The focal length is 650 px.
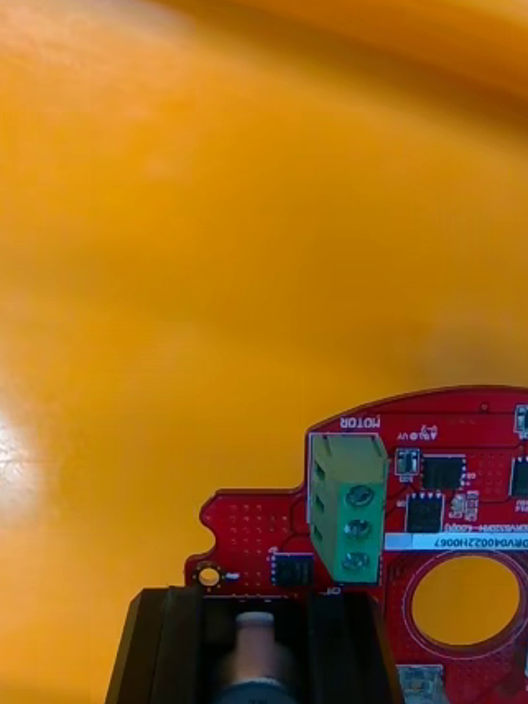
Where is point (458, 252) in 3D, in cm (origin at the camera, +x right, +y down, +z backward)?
(4.9, -2.5, -16.3)

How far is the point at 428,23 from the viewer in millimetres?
91

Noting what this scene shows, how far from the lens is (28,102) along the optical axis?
142 mm

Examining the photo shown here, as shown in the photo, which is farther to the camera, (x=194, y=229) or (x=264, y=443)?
(x=264, y=443)

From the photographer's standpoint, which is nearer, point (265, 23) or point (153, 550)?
point (265, 23)

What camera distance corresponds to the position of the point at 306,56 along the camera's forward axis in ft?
0.460

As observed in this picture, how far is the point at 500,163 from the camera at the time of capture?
15.3cm

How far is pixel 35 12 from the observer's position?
13.3 cm

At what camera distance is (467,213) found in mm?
159

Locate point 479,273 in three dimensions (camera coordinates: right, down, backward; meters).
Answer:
(0.056, -0.020, -0.166)

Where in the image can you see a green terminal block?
(351, 505)

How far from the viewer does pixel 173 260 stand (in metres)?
0.160

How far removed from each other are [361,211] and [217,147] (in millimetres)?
38

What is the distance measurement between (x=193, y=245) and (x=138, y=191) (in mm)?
19

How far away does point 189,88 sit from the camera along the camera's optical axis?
0.466 feet

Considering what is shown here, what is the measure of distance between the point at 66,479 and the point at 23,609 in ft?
0.178

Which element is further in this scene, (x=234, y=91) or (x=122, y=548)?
(x=122, y=548)

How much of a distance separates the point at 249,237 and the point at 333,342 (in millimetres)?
37
